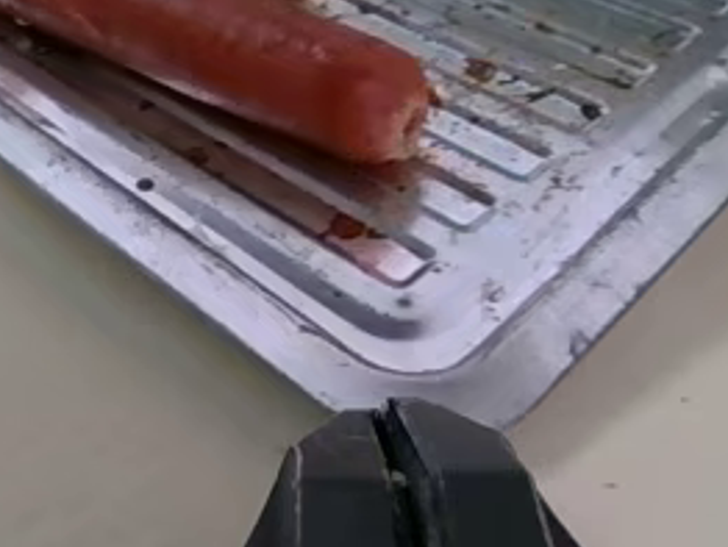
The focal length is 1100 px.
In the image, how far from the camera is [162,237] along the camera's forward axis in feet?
0.47

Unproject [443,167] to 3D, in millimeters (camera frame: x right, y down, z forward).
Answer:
(11, -15, 156)

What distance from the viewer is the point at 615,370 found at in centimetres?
12.9

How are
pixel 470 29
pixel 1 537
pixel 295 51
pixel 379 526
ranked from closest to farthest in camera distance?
pixel 379 526, pixel 1 537, pixel 295 51, pixel 470 29

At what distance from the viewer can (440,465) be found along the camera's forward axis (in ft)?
0.26

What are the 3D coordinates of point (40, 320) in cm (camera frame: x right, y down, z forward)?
(-4.0, 0.6, 13.7)

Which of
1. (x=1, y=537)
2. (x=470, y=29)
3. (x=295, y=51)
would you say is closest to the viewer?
(x=1, y=537)

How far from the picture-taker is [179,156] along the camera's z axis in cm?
15.7

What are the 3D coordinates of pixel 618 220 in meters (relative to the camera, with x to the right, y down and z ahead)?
(0.034, -0.007, 0.148)

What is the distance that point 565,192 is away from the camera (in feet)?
0.50

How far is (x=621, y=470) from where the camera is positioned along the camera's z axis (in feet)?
0.39

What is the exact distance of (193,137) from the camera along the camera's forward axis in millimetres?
160

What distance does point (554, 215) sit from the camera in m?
0.15

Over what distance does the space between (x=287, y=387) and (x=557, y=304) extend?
0.114 ft

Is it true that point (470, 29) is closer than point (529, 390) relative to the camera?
No

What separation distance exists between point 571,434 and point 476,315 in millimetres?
20

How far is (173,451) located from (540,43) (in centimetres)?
9.8

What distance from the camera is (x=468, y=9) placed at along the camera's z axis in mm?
190

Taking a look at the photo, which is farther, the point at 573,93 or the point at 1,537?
the point at 573,93

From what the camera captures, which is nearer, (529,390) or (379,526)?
(379,526)

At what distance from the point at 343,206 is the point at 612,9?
70 millimetres

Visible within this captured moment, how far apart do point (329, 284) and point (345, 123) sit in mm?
22
